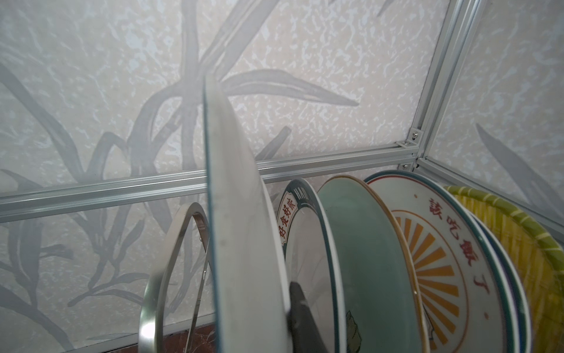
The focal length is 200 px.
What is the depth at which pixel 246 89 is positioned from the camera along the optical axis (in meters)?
0.309

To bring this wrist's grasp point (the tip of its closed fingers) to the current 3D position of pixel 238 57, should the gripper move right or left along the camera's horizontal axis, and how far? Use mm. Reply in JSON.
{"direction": "left", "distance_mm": 51}

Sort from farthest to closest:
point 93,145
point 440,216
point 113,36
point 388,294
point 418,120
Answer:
point 418,120 → point 93,145 → point 113,36 → point 440,216 → point 388,294

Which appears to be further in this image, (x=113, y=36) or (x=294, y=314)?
(x=113, y=36)

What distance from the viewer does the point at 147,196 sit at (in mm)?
315

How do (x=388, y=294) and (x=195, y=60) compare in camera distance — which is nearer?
(x=388, y=294)

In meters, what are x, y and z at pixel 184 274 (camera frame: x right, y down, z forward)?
(-0.211, 0.211, 0.463)

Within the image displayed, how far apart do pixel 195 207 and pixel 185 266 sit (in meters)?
0.278

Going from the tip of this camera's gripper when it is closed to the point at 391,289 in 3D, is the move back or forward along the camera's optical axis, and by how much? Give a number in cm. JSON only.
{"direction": "forward", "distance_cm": 3.6}

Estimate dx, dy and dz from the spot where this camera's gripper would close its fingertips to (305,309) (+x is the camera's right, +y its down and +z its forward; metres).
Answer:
(0.013, -0.005, -0.020)

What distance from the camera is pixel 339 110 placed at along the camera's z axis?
14.12 inches

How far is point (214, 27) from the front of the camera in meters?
0.265

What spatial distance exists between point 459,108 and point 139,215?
598 mm

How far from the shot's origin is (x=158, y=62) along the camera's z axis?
10.59 inches

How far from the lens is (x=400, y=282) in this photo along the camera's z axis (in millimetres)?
121

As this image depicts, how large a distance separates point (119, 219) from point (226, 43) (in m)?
0.339

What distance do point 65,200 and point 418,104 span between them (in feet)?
2.018

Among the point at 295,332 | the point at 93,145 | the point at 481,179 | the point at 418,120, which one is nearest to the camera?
the point at 295,332

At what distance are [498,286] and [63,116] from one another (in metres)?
0.467

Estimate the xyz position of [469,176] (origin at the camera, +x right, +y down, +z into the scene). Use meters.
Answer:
(0.335, -0.002, 0.340)

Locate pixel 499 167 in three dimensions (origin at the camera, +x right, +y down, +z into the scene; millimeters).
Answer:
(344, -15, 302)

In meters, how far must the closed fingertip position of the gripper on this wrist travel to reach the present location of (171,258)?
0.116

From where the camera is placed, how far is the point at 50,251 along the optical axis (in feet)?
1.180

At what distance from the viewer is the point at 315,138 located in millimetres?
375

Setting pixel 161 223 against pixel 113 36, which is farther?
pixel 161 223

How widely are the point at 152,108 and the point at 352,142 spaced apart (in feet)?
1.159

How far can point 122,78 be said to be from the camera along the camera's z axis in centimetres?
26.8
